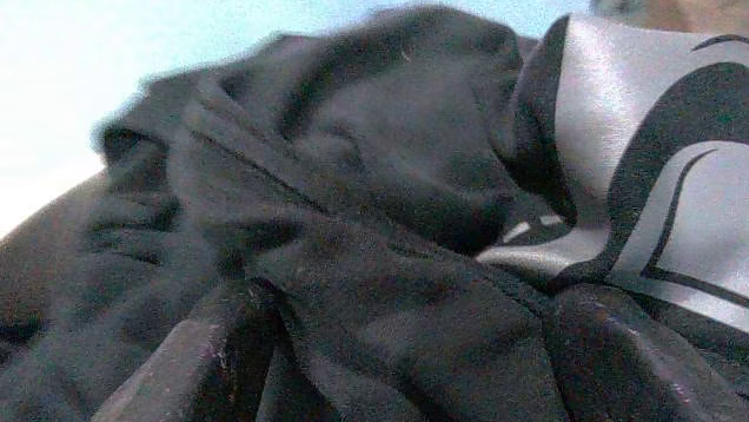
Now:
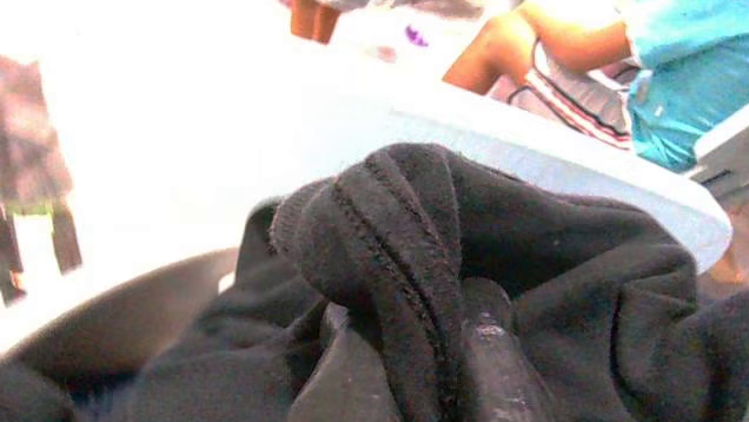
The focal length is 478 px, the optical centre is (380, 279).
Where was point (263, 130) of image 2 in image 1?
[90, 57]
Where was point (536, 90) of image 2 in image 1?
out of view
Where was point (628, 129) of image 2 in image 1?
out of view
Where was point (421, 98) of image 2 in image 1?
out of view
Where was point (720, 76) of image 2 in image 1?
out of view
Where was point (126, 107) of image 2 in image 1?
out of view
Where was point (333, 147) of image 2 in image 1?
[163, 50]
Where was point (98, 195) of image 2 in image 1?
out of view
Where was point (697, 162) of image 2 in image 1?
out of view
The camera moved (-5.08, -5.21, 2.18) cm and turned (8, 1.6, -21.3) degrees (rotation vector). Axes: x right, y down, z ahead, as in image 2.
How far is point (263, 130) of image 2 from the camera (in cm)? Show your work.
Match in image 1: (90, 57)
Lens distortion: small
Corrected for the turn = (90, 57) rotated by (-8, -1.6, 21.3) degrees = (176, 44)
Parallax in x = 176 - 263 = -87 px
Pixels from centre = 176 - 380 = -204 px
Depth = (focal length * move right - pixels from centre * move ahead) / parallax = (478 * (-5.08) - (-204) * 2.18) / (-87) = (-2428.24 - (-444.72)) / (-87) = -1983.52 / (-87) = 22.8 cm
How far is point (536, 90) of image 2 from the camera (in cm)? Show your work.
Match in image 1: out of view, so can't triangulate
Depth by eye: about 96.3 cm
